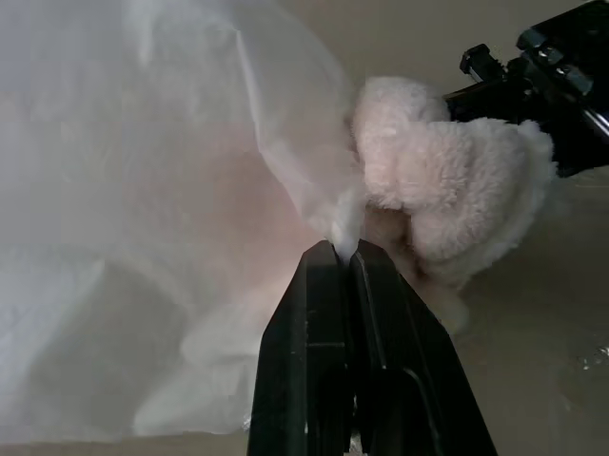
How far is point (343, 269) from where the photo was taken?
8.3cm

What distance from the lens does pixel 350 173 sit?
0.362ft

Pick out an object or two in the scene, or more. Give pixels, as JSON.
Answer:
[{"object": "drawstring bag", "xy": [144, 190]}]

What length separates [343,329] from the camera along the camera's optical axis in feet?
0.21

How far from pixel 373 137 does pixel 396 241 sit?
32mm

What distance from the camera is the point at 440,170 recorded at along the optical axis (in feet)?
0.32

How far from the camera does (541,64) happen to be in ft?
0.42

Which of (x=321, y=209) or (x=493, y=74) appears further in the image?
(x=493, y=74)

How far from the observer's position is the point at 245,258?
11.2 cm

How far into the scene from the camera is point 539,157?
10.1cm

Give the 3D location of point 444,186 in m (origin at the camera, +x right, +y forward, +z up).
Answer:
(0.036, 0.098, 0.011)

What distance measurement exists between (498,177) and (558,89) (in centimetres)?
5.5

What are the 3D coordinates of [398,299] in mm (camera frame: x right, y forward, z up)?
(17, 68, -13)

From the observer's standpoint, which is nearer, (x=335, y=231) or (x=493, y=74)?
(x=335, y=231)

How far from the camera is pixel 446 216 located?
0.334 feet

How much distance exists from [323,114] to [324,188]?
0.03 metres

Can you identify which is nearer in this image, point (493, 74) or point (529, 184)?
point (529, 184)

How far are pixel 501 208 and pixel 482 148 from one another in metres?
0.02
